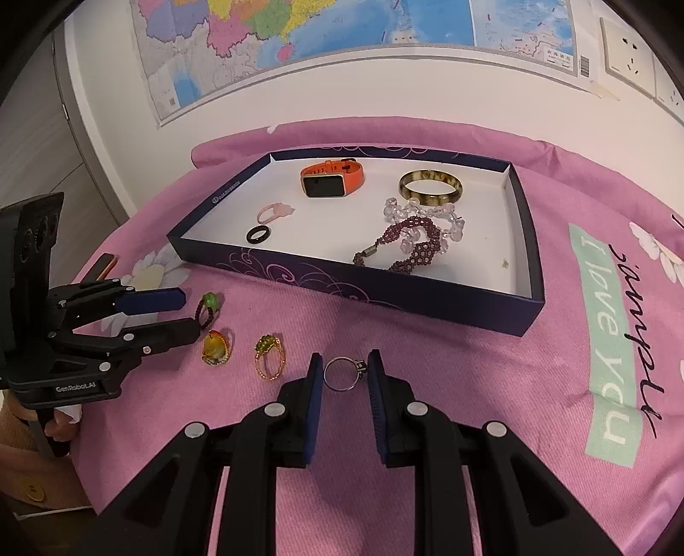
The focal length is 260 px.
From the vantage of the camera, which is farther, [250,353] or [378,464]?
[250,353]

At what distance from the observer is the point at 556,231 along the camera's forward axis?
171mm

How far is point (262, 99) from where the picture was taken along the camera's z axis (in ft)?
1.16

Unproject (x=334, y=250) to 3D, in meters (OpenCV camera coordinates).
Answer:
(-0.007, -0.033, 0.192)

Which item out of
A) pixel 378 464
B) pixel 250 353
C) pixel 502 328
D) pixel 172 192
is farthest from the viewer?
pixel 172 192

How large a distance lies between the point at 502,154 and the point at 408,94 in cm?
14.7

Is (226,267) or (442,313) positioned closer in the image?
(442,313)

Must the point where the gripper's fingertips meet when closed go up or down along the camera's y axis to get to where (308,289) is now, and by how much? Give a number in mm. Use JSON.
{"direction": "up", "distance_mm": 41}

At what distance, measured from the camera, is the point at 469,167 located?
0.22 meters

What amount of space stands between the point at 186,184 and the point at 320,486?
0.50 m

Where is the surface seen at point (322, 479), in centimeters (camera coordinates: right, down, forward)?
(-0.9, 8.2, 9.7)

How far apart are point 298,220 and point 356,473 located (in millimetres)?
201

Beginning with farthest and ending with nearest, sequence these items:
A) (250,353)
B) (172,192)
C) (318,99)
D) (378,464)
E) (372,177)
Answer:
(172,192) > (318,99) > (372,177) > (250,353) > (378,464)

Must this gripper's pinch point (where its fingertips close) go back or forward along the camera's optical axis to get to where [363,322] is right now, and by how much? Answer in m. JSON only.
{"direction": "forward", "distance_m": 0.019}

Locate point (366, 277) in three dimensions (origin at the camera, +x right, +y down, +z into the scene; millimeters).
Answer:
(12, -9, 137)

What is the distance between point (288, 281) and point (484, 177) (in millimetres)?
219

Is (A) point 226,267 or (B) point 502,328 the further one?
(A) point 226,267

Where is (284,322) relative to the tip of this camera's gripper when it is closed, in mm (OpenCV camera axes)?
(-37, -20, 28)

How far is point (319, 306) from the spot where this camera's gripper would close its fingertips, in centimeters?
4.6

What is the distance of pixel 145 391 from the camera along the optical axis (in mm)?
136

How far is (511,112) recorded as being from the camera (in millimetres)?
216

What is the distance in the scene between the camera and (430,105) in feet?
0.87

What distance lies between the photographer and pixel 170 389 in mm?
136

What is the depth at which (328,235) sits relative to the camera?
20.6 cm

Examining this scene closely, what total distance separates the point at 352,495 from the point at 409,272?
0.13 meters

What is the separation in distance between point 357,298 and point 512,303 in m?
0.09

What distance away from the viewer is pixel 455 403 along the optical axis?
109 millimetres
